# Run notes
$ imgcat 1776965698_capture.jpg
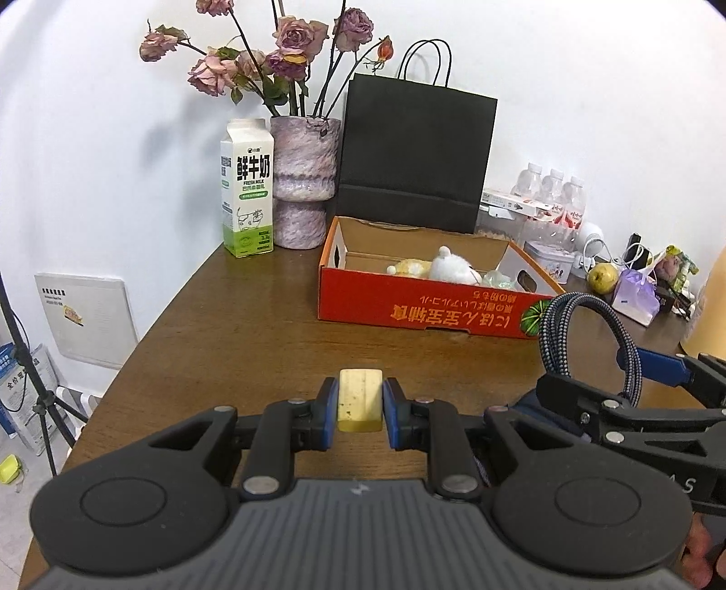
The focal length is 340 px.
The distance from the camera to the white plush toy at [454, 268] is 37.9 centimetres.
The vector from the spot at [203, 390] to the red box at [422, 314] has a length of 25.9 centimetres.
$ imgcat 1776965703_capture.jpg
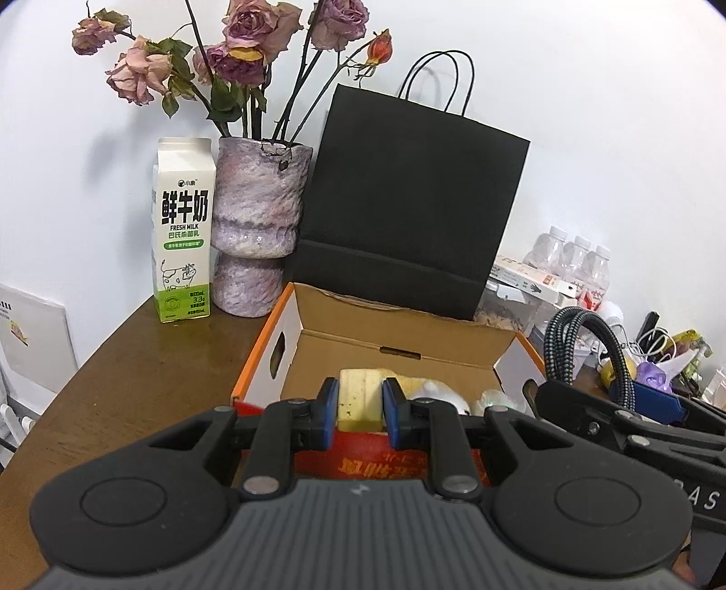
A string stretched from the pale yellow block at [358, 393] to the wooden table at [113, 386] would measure 28.9 centimetres.
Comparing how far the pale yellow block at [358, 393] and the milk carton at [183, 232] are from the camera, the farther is the milk carton.
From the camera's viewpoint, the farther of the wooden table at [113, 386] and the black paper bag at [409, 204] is the black paper bag.
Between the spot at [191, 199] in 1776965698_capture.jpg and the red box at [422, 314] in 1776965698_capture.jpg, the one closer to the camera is the red box at [422, 314] in 1776965698_capture.jpg.
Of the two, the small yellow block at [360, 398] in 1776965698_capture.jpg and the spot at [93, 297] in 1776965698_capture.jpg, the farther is the spot at [93, 297] in 1776965698_capture.jpg.
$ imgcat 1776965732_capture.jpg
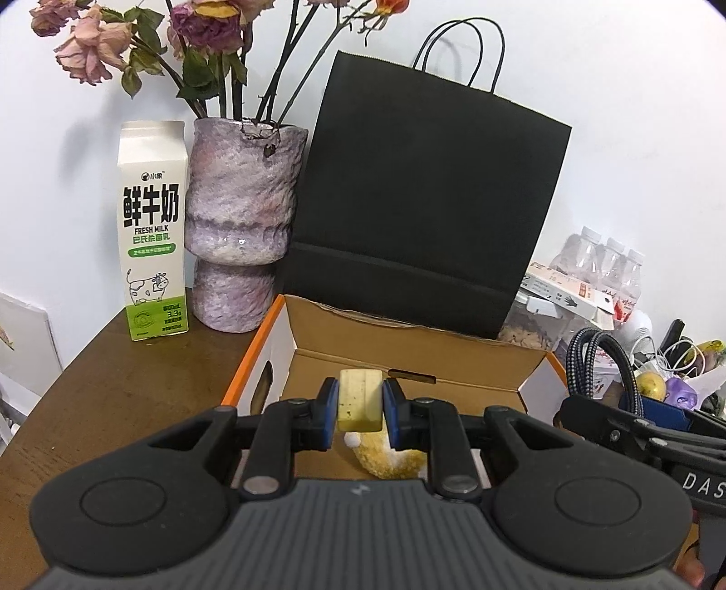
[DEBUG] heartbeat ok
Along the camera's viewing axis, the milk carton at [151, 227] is 27.9 centimetres out.
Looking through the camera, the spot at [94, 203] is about 40.8 centimetres away.
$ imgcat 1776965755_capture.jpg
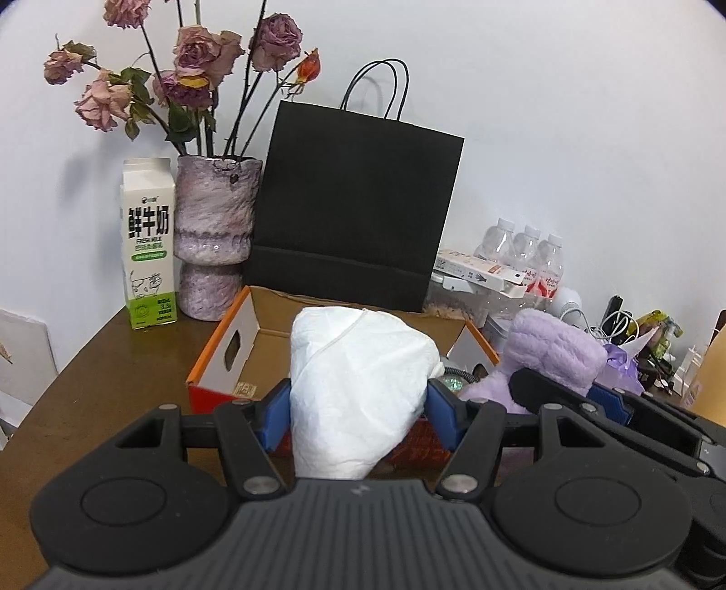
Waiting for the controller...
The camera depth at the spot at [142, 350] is 37.0 centimetres.
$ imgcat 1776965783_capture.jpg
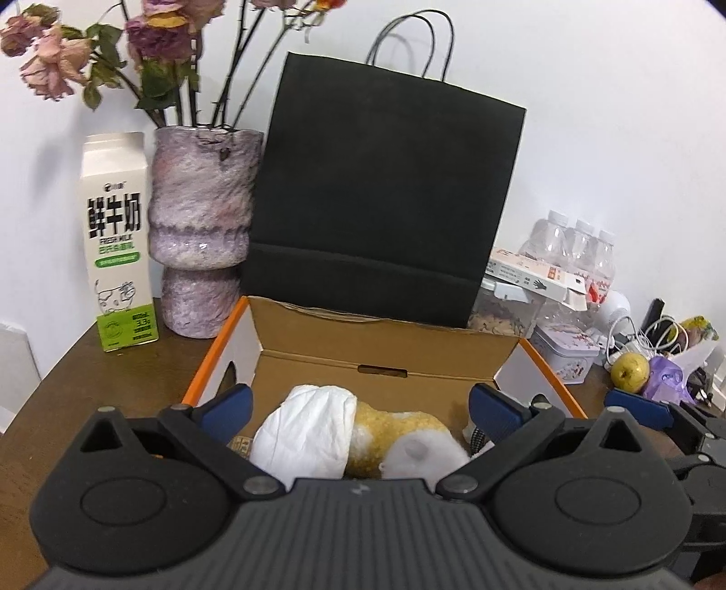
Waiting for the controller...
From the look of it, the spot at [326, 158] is 30.3 centimetres from the camera.
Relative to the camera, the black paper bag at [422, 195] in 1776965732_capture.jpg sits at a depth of 31.5 centimetres.
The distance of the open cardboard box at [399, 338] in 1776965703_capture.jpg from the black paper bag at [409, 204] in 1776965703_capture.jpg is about 17.8 centimetres.
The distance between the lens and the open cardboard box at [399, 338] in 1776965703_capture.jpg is 45.5 centimetres.
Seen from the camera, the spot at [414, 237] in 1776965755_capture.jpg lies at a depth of 45.0 centimetres.
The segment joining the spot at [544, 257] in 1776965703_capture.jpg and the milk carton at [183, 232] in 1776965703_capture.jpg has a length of 55.2 centimetres.
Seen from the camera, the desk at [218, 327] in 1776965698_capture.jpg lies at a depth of 37.3 centimetres.
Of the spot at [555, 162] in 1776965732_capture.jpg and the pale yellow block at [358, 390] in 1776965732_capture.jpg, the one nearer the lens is the pale yellow block at [358, 390] in 1776965732_capture.jpg.
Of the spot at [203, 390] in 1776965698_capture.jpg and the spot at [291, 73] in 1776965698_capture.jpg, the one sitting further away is the spot at [291, 73] in 1776965698_capture.jpg.
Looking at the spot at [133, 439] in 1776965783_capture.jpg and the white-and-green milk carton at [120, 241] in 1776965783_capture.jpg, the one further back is the white-and-green milk carton at [120, 241] in 1776965783_capture.jpg.
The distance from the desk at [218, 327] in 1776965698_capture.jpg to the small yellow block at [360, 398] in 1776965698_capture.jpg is 28.5 centimetres.
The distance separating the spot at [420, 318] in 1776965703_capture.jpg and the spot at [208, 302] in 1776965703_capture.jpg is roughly 28.6 centimetres.
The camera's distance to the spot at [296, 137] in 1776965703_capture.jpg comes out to 46.0 centimetres.
